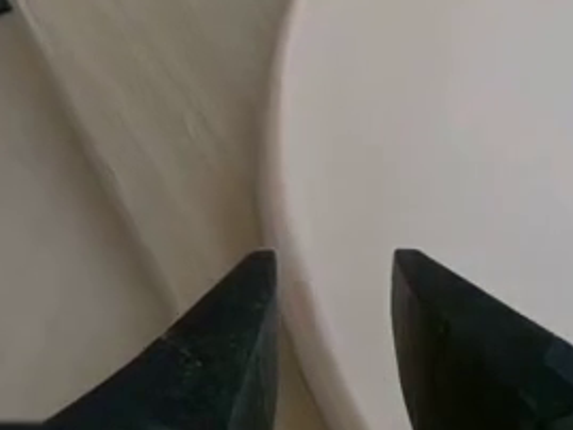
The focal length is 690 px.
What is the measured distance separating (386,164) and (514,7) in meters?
0.055

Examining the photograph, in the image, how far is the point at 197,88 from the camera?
5.88 inches

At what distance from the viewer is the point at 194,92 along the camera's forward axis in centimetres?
14.9

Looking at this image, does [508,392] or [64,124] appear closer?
[508,392]

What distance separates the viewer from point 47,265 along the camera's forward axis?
180mm

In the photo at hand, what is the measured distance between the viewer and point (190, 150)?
0.146m

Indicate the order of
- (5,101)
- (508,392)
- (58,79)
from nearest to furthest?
(508,392)
(58,79)
(5,101)

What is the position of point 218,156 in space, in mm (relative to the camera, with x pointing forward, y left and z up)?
(147, 15, 13)

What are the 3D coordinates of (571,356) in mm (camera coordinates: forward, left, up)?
(72, -29, -14)

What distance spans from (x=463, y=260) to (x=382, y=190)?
24mm

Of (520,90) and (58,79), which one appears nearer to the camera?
(58,79)

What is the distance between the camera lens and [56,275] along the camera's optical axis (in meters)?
0.180

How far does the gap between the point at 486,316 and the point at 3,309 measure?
0.133 m

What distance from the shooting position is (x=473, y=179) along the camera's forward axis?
6.23 inches

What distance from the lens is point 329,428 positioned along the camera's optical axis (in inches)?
5.48

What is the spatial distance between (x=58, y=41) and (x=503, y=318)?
108 millimetres

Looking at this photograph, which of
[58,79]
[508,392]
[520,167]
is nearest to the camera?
[508,392]

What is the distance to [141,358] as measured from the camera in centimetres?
7.2

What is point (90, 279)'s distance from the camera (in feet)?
0.597

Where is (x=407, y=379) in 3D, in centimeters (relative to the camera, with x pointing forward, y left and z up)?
(9.8, -1.7, -2.3)

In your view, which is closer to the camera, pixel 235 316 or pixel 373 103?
pixel 235 316
